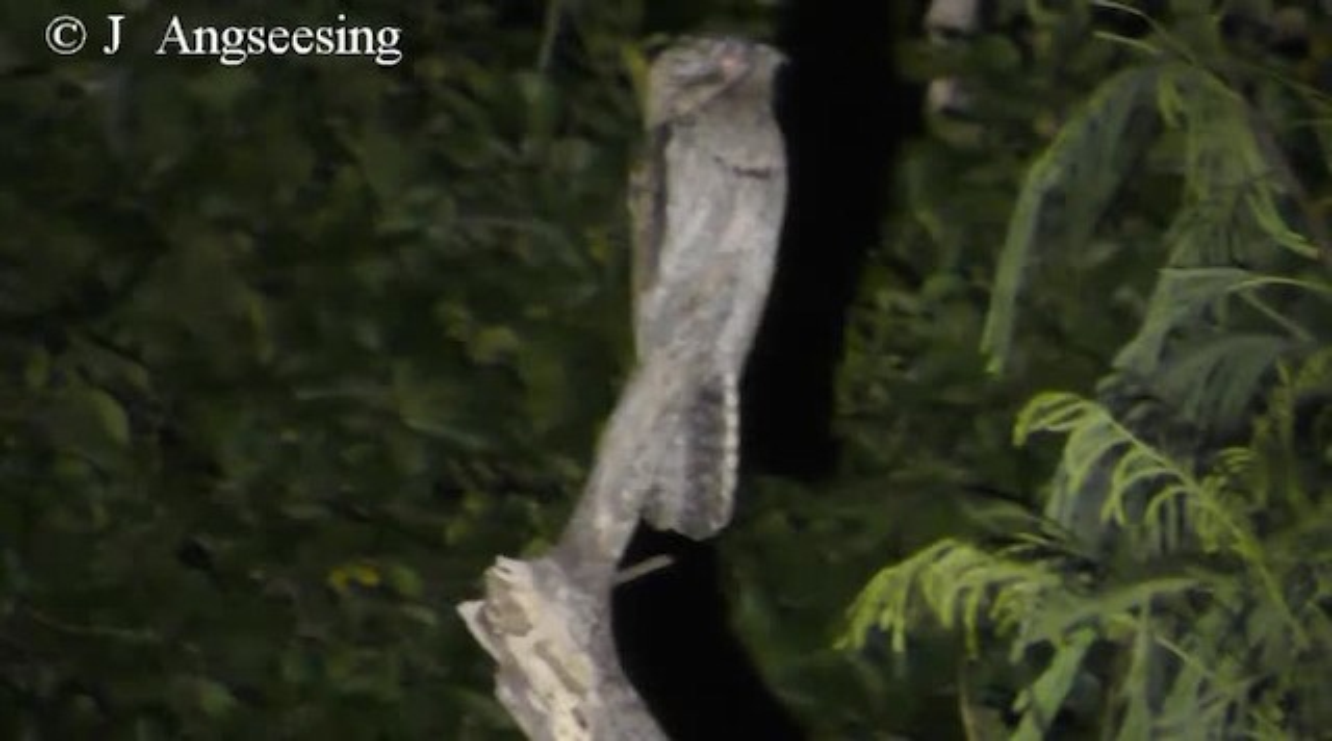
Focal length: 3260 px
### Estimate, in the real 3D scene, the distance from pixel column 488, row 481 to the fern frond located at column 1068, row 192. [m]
0.79

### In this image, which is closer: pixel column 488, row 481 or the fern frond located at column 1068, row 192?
fern frond located at column 1068, row 192

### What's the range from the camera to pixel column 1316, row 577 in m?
2.31

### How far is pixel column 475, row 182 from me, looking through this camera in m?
3.13

